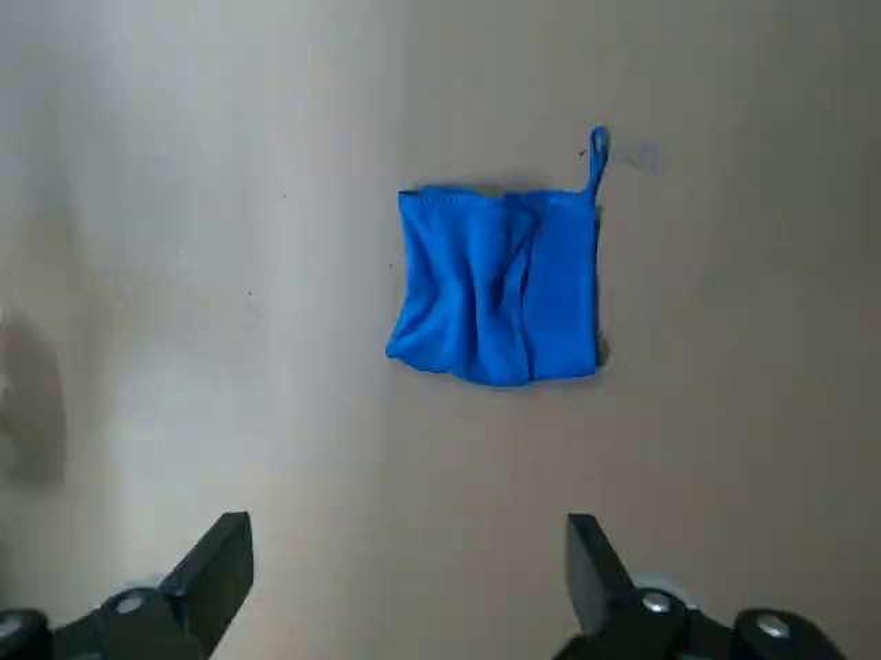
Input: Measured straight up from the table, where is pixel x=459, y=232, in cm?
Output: 2.4 cm
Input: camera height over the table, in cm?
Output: 41.2 cm
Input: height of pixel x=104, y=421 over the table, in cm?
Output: 0.0 cm
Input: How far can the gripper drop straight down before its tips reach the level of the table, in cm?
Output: 27.5 cm
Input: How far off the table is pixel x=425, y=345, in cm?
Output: 1.6 cm
